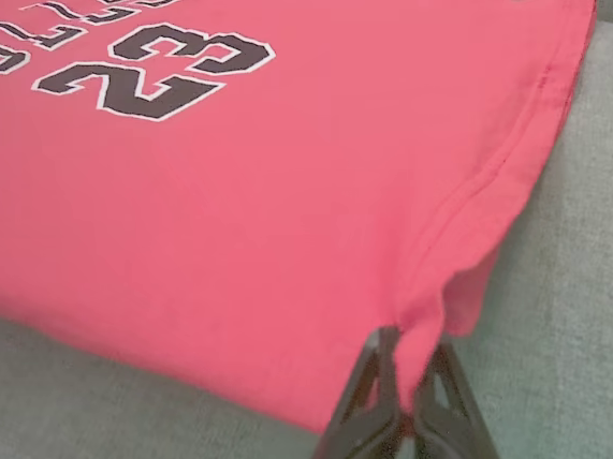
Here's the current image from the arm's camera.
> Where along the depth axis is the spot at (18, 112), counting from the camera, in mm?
That's 237 mm.
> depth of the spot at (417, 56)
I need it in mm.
That's 252 mm.
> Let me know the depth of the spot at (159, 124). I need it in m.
0.225 m or so.
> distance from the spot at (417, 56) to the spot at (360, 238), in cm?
12.1 cm
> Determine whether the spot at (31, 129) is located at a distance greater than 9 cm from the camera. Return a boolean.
True
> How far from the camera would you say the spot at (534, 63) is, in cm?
Roughly 24.0 cm from the viewpoint.
